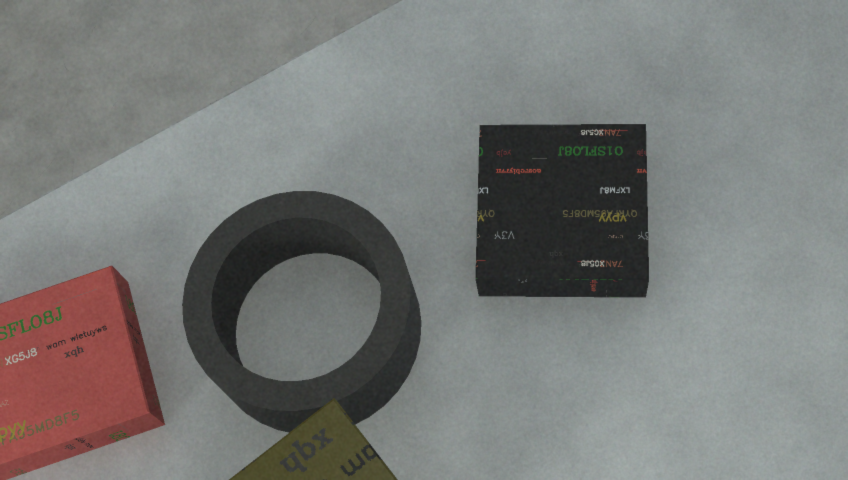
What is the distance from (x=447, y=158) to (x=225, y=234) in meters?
0.121

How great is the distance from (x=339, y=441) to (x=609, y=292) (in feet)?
0.720

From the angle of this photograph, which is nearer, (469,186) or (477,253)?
(477,253)

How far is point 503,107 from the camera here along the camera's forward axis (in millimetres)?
667

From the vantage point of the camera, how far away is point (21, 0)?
1830 millimetres

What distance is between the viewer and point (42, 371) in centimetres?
61.4

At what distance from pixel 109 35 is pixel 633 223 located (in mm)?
1322

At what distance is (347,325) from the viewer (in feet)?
2.086

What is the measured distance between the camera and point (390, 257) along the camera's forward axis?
594 millimetres

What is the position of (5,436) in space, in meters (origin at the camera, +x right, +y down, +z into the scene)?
(-0.189, 0.089, 0.605)

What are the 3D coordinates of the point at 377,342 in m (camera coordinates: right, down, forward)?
(-0.020, 0.044, 0.581)

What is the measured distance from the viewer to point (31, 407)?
60.9 centimetres

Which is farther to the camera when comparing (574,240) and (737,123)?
(737,123)

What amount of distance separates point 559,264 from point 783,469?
13.4 centimetres

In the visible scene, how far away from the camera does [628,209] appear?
613mm

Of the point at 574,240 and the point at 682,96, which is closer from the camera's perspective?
the point at 574,240

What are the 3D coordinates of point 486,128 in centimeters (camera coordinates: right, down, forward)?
(3.0, -5.3, 63.4)

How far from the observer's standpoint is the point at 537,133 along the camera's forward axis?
0.631m

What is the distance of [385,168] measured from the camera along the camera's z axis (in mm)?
662

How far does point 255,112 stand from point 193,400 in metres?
0.151

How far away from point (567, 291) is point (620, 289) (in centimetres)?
2.4
